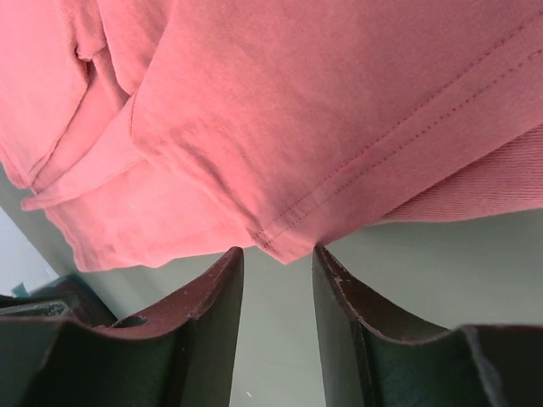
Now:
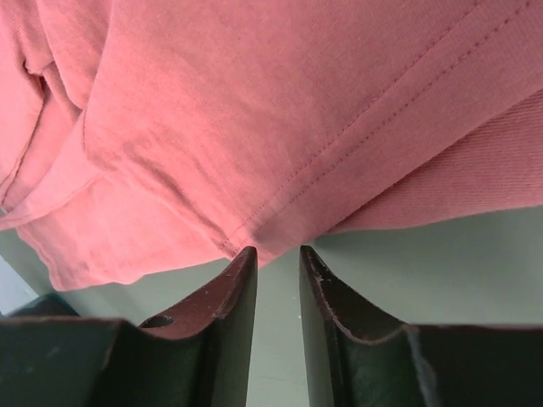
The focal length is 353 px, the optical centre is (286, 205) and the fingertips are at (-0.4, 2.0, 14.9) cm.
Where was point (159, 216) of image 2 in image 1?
[196, 202]
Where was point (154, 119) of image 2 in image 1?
[204, 106]
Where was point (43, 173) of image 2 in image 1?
[79, 156]
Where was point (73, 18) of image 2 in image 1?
[131, 6]
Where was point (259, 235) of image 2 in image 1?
[296, 227]
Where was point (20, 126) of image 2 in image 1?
[62, 109]
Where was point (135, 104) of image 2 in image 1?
[187, 91]
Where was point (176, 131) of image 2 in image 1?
[224, 119]
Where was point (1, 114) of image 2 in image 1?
[43, 97]
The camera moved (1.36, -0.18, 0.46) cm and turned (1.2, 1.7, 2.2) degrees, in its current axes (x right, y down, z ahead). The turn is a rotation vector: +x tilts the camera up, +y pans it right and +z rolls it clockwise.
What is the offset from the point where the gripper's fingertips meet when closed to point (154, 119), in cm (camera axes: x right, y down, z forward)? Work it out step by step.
Match in image 1: (204, 106)
Lens distortion: small
With the camera's turn undone = (204, 106) rotated by (-1.2, -1.7, -2.2) degrees = (190, 117)
Shift in x = 190 − 154 = 36 px
Pixels from centre = 190 − 286 = -96 px
Depth = (focal length × move right − pixels from centre × move ahead) ÷ shift = (353 × 1.36 − (-96) × 0.46) ÷ 36 = (480.08 − (-44.16)) ÷ 36 = 524.24 ÷ 36 = 14.6 cm
Right of the camera = (x − centre x) × depth ÷ focal length = (154 − 286) × 14.6 ÷ 353 = -5.5 cm
Down from the camera = (y − centre y) × depth ÷ focal length = (119 − 205) × 14.6 ÷ 353 = -3.6 cm
From the fingertips = (right, down, depth) − fingertips = (-5.5, -3.6, 14.6) − (-0.4, 2.0, 14.9) = (-5.1, -5.6, -0.3) cm
Between the fingers? no
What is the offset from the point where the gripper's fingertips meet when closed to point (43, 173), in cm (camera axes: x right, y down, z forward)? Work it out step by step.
Match in image 1: (79, 156)
Lens distortion: small
With the camera's turn undone = (79, 156) rotated by (-1.2, -1.7, -2.2) degrees = (64, 171)
Shift in x = 64 − 43 = 21 px
Pixels from centre = 64 − 286 = -222 px
Depth = (focal length × move right − pixels from centre × move ahead) ÷ shift = (353 × 1.36 − (-222) × 0.46) ÷ 21 = (480.08 − (-102.12)) ÷ 21 = 582.2 ÷ 21 = 27.7 cm
Right of the camera ≈ -19.3 cm
Down from the camera ≈ -2.5 cm
From the fingertips = (right, down, depth) − fingertips = (-19.3, -2.5, 27.7) − (-0.4, 2.0, 14.9) = (-18.9, -4.5, 12.8) cm
Between the fingers? no
